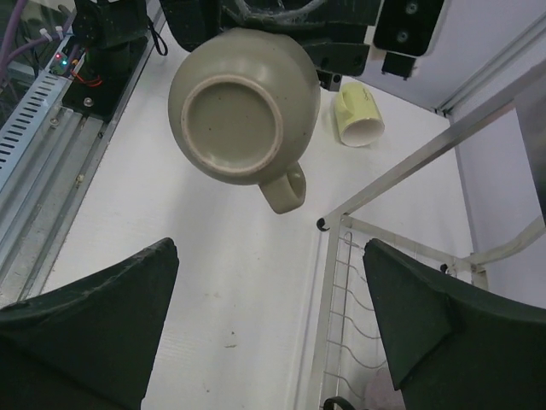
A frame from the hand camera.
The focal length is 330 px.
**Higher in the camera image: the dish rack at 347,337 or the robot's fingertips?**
the robot's fingertips

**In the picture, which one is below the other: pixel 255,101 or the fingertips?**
the fingertips

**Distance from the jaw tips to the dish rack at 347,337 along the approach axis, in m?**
0.082 m

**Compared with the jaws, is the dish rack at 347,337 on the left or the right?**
right

